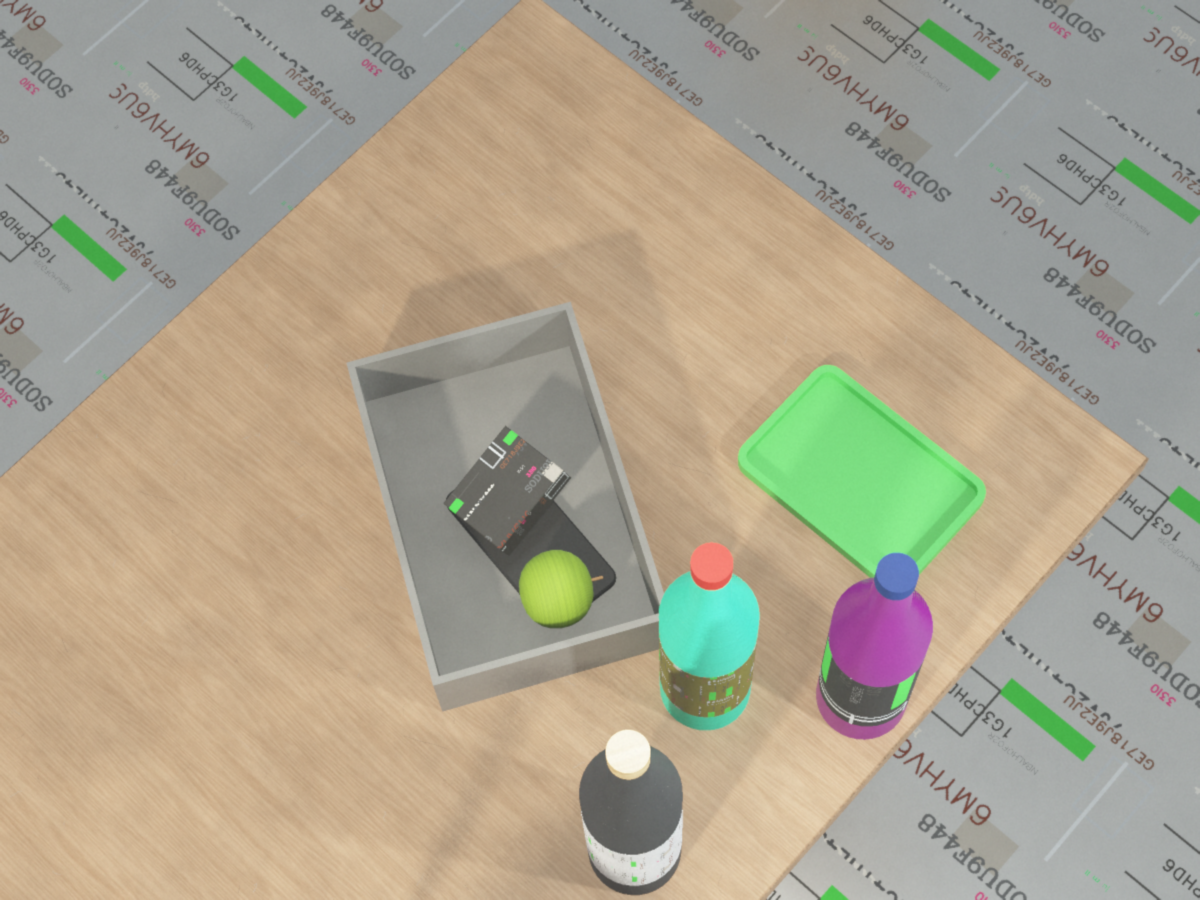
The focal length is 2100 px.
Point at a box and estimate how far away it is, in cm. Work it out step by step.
Location: (507, 490)
Endpoints: (476, 529), (538, 451)
Apparent size = √((538 − 476)² + (529 − 451)²) = 100 px
Physical size ≈ 8.4 cm
Distance from the camera = focal length × physical size ÷ apparent size = 2100 × 8.4 ÷ 100 = 176.4 cm
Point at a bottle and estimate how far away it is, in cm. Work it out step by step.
Location: (632, 815)
Endpoints: (581, 812), (682, 812)
Apparent size = 682 − 581 = 101 px
Physical size ≈ 7.3 cm
Distance from the camera = focal length × physical size ÷ apparent size = 2100 × 7.3 ÷ 101 = 151.8 cm
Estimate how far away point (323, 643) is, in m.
1.781
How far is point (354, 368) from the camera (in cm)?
179.9
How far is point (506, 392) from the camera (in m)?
1.865
